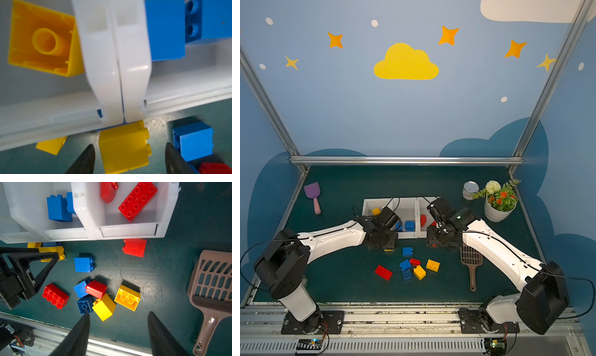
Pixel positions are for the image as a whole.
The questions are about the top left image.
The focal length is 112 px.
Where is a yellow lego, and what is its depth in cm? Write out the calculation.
Location: (123, 147)
Opposite edges: (101, 154), (147, 142)
Apparent size = √((147 - 101)² + (154 - 142)²) = 48 px
Real size ≈ 3.8 cm
Depth = focal length × real size / apparent size = 112 × 3.8 / 48 = 8.9 cm
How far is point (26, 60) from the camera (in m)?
0.068
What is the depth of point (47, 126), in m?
0.073
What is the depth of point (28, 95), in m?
0.105
